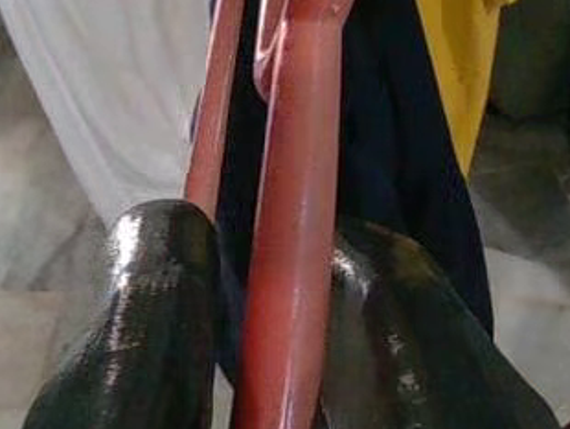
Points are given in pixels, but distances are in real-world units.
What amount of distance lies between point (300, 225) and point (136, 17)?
0.713 meters

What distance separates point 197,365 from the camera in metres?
0.068

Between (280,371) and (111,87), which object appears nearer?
(280,371)

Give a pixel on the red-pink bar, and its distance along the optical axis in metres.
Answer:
(289, 315), 0.078 metres

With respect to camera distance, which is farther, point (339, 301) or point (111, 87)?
point (111, 87)

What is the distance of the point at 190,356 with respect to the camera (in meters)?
0.067

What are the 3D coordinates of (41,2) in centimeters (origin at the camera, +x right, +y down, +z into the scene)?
(-25.1, -21.9, 75.1)

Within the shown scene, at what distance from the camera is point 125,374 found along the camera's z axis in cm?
6.3

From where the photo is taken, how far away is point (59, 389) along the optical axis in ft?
0.210

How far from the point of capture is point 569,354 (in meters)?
0.970

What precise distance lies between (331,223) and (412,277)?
0.011 meters

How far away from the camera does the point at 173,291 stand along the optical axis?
2.90 inches

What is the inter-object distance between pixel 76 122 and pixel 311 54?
2.580 feet

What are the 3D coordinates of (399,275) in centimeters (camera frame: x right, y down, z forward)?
(1.2, 0.6, 8.0)

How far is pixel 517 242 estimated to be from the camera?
110.5cm

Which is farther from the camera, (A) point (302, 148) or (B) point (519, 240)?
(B) point (519, 240)

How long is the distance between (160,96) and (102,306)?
2.477 feet

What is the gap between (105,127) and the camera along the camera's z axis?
0.839 metres
